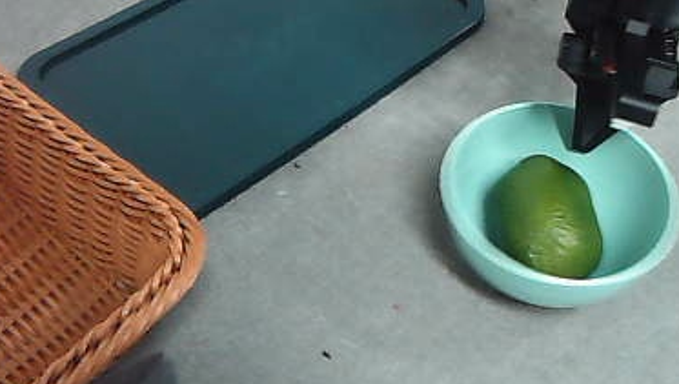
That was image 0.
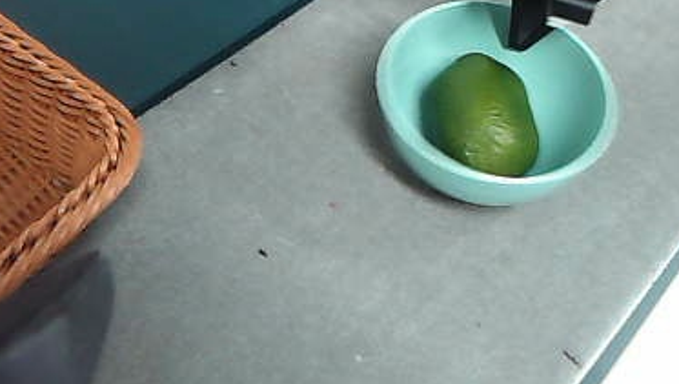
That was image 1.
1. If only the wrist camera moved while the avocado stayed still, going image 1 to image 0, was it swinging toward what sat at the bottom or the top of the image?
The top
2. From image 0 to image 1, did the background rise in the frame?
Yes
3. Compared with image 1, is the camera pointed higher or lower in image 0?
Higher
